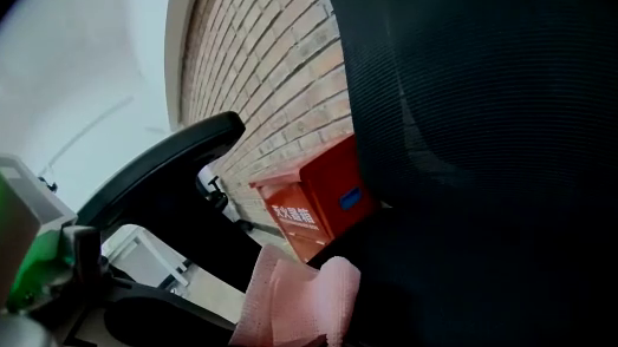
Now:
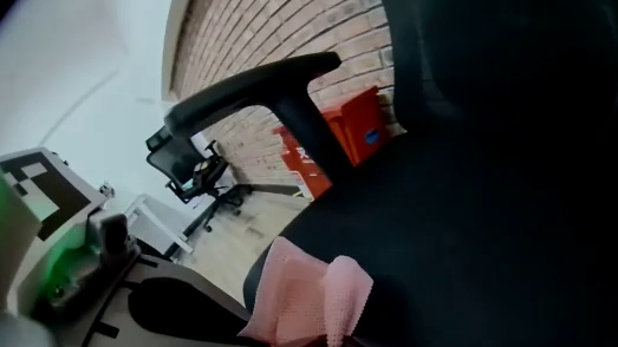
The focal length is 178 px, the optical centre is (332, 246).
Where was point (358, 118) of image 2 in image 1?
[331, 177]
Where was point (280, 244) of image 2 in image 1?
moved
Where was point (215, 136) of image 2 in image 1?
[218, 172]
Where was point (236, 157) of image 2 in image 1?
[237, 195]
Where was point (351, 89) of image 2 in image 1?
[331, 136]
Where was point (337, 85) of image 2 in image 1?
[317, 132]
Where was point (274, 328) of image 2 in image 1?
moved
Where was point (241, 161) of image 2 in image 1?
[241, 199]
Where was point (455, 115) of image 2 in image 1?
[451, 187]
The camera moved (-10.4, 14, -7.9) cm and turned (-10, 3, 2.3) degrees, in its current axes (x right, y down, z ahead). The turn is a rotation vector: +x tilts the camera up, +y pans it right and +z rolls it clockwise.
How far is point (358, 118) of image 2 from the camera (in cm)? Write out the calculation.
Same point in image 1: (331, 177)
Lens distortion: too large to triangulate
Depth by eye: about 42.7 cm
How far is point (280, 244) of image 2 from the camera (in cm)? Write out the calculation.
Same point in image 1: it moved, so can't triangulate
Depth by eye: about 12.2 cm
